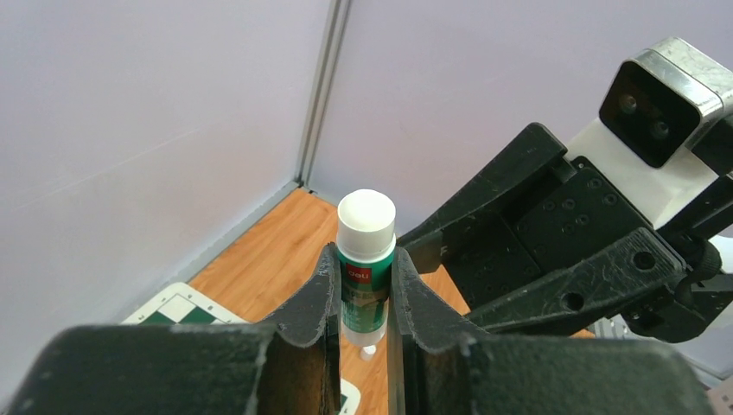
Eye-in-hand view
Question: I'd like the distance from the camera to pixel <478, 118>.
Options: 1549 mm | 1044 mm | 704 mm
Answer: 704 mm

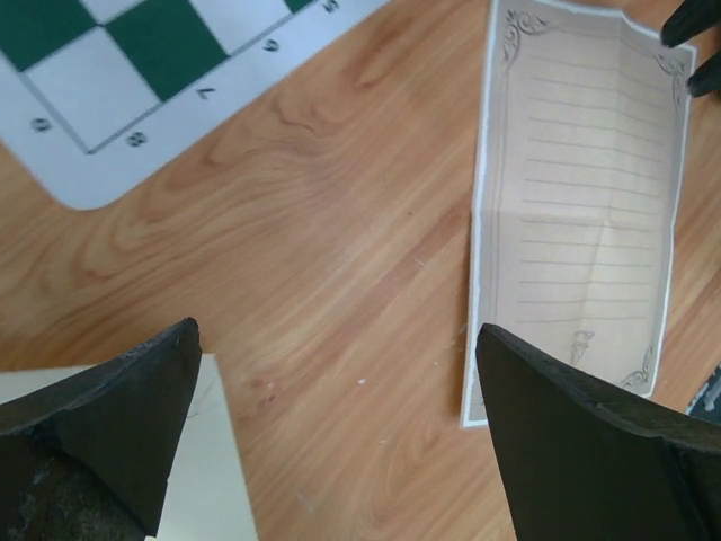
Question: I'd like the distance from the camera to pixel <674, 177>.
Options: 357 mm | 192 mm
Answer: 357 mm

